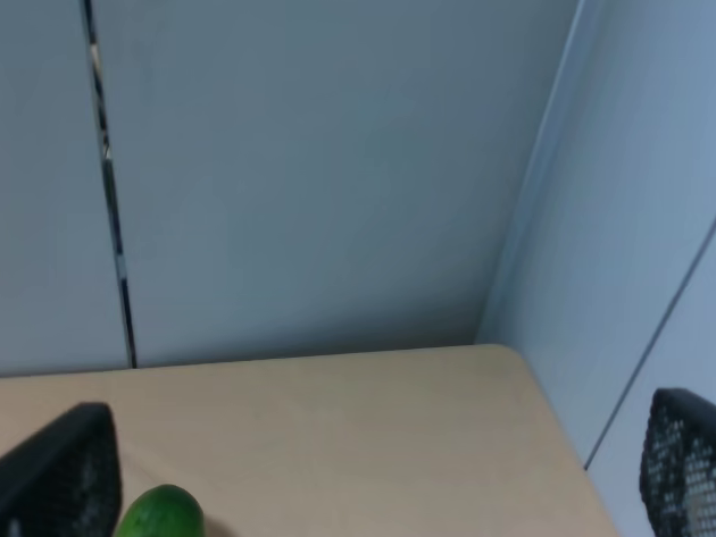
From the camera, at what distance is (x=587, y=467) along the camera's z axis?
60.3 cm

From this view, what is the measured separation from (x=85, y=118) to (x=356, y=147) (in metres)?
0.211

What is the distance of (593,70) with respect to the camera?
0.558 metres

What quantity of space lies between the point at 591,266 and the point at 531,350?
0.473ft

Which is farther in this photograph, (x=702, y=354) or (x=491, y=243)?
(x=491, y=243)

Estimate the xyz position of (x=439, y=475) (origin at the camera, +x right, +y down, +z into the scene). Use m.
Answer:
(0.069, 0.177, 0.587)

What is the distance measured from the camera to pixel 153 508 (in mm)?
473

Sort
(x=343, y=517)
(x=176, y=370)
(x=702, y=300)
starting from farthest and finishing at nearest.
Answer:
(x=176, y=370)
(x=343, y=517)
(x=702, y=300)

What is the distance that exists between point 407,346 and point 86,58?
43.5cm

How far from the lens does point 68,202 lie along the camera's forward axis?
54.9cm

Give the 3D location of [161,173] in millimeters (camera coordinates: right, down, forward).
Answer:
(-157, -76, 551)

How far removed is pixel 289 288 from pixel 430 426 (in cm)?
18.6

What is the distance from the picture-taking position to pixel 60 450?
0.319 ft

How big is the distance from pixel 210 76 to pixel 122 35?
6.6 cm

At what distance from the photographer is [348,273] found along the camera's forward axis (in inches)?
26.38

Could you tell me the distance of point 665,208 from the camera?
484 millimetres

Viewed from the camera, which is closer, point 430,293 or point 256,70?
point 256,70

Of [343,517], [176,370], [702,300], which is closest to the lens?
[702,300]

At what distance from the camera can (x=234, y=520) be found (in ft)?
1.771

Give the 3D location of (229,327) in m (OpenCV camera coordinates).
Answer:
(-0.128, 0.059, 0.680)

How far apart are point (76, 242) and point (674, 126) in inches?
18.38

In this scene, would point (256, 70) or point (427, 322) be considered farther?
point (427, 322)

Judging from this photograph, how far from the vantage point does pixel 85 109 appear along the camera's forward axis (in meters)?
0.503
